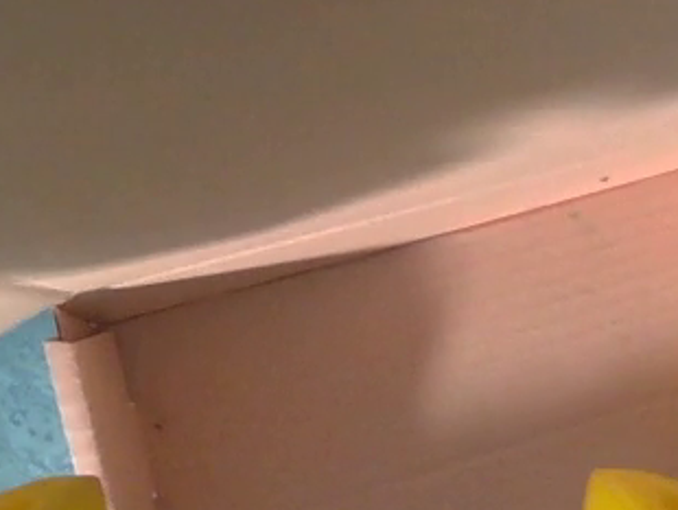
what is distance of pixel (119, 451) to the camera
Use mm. 159 millimeters
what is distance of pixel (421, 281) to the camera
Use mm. 188 millimeters
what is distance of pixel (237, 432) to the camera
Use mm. 182 millimeters
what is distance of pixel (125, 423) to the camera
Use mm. 170 millimeters
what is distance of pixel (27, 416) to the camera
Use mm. 225 millimeters
